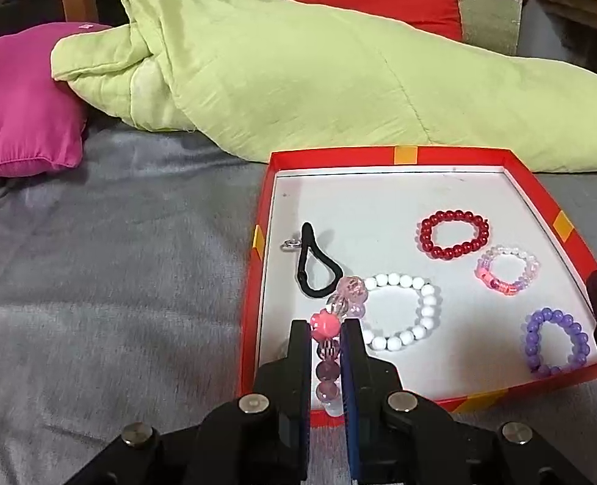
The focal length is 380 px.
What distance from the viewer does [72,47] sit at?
36.6 centimetres

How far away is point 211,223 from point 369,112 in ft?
0.668

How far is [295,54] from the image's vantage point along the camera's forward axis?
359mm

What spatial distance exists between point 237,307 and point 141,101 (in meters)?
0.278

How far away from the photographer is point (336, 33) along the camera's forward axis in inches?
14.25

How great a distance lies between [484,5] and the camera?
0.734m

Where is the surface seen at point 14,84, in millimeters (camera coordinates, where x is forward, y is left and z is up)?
(373, 396, 213)

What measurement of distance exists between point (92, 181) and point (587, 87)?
0.694 m

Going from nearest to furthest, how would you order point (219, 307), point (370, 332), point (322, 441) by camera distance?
point (322, 441), point (370, 332), point (219, 307)

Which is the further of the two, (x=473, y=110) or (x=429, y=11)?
(x=429, y=11)

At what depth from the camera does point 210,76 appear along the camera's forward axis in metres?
0.358

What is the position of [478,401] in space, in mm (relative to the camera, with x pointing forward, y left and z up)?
(180, -100, -90)

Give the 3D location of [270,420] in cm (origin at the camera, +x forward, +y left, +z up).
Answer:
(7.8, 0.7, -4.0)

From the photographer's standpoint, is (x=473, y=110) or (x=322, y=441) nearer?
(x=322, y=441)

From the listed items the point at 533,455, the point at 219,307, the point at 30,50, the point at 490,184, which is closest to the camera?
the point at 533,455

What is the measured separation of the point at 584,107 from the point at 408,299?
0.366 metres

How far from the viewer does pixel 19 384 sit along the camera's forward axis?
22.0 cm

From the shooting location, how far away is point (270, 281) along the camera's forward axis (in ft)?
0.942

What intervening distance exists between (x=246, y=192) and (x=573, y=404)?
346 millimetres

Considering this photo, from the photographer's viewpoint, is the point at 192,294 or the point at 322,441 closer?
the point at 322,441

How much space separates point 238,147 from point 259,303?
208mm

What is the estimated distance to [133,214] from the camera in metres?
0.380

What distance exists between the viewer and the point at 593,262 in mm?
230
